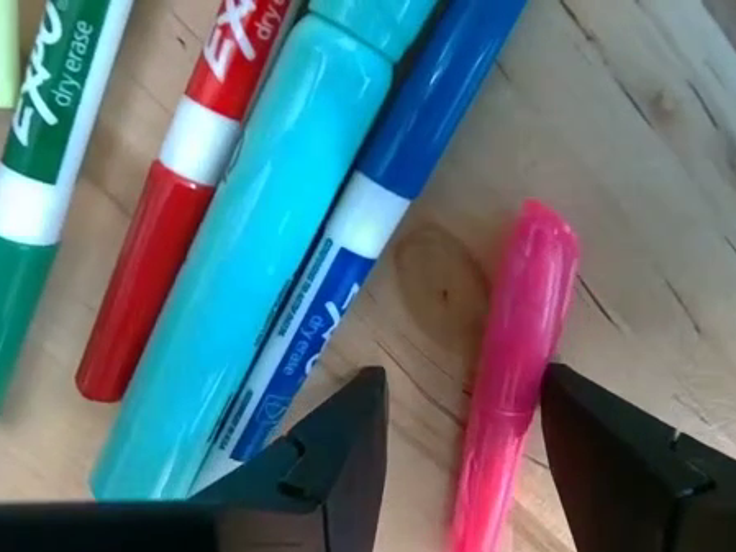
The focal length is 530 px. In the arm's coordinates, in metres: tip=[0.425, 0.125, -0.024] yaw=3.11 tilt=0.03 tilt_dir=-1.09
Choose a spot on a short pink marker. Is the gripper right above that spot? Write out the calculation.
Short pink marker: pixel (508, 385)
Going straight down, the gripper lands at: (464, 387)
Offset right in the picture ≈ 0.008 m
Offset up in the picture ≈ 0.006 m
Picture right, in the arm's axes = (cos(yaw), sin(yaw)) = (cos(3.11), sin(3.11)) = (-1.000, 0.032)
Picture up, in the arm's axes = (-sin(yaw), cos(yaw)) = (-0.032, -1.000)
Move = offset right × picture right + offset up × picture up = 0.008 × (-1.000, 0.032) + 0.006 × (-0.032, -1.000) = (-0.008, -0.006) m
Target = tip + move = (0.425, 0.125) + (-0.008, -0.006) = (0.417, 0.119) m
Distance to move = √((-0.008)² + (-0.006)²) = 0.010 m
Lined up (within 0.02 m)? 0.010 < 0.02, so yes
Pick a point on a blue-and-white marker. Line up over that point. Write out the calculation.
Blue-and-white marker: pixel (377, 244)
Going straight down, the gripper lands at: (464, 387)
Offset right in the picture ≈ -0.016 m
Offset up in the picture ≈ 0.033 m
Picture right, in the arm's axes = (cos(yaw), sin(yaw)) = (cos(3.11), sin(3.11)) = (-1.000, 0.032)
Picture up, in the arm's axes = (-sin(yaw), cos(yaw)) = (-0.032, -1.000)
Move = offset right × picture right + offset up × picture up = -0.016 × (-1.000, 0.032) + 0.033 × (-0.032, -1.000) = (0.015, -0.034) m
Target = tip + move = (0.425, 0.125) + (0.015, -0.034) = (0.440, 0.091) m
Distance to move = √(0.015² + (-0.034)²) = 0.037 m
Lined up to begin with (within 0.02 m)? 0.037 ≥ 0.02, so no
